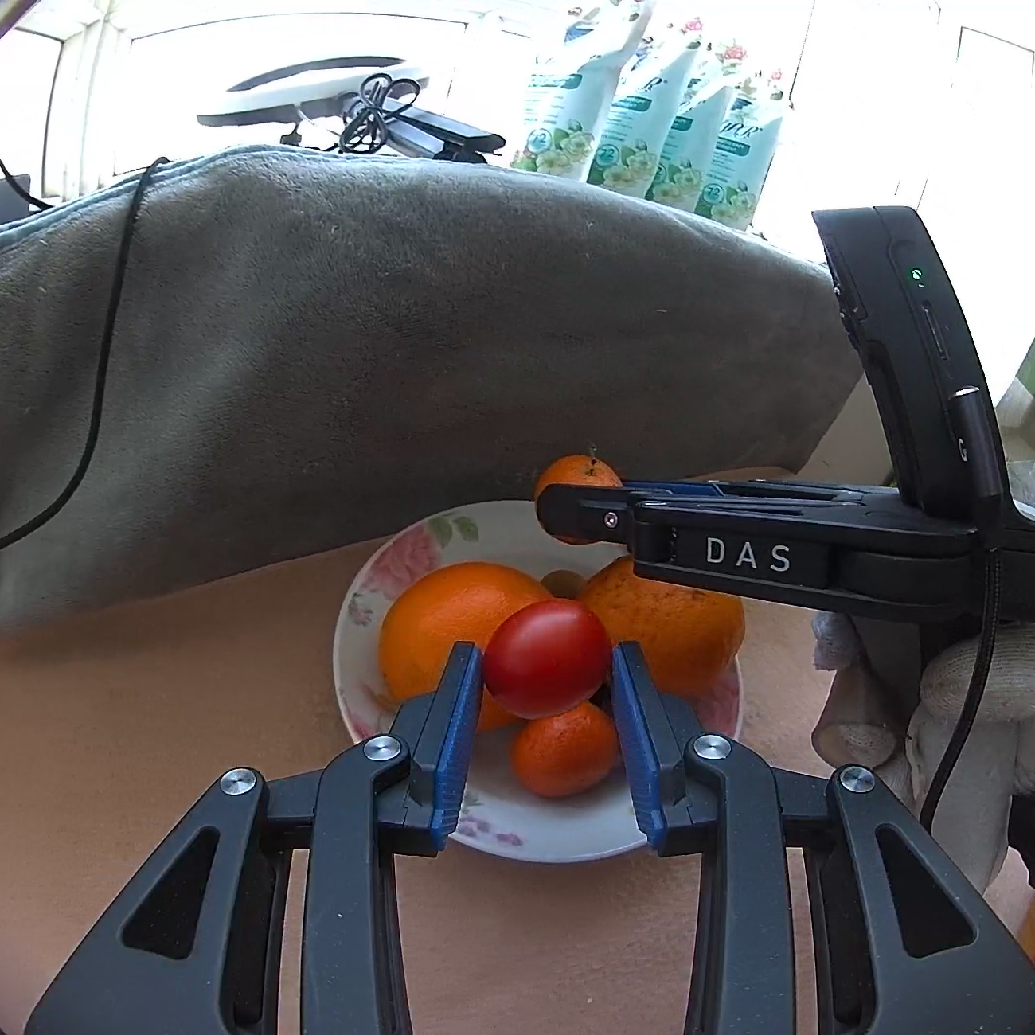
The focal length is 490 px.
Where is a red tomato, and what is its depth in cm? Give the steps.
Position in the image: (545, 659)
Edges: (489, 691), (602, 626)
Span in pixels = √((602 - 489)² + (691 - 626)²) = 130 px
Actual span ≈ 3.1 cm
Depth = focal length · actual span / span in pixels = 490 · 3.1 / 130 = 11.7 cm
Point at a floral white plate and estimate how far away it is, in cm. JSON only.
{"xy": [501, 817], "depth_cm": 15.1}
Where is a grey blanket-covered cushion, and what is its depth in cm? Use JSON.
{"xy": [350, 350], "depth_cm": 15.5}
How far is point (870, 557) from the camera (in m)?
0.08
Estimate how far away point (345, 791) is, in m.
0.06
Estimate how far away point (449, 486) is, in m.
0.24
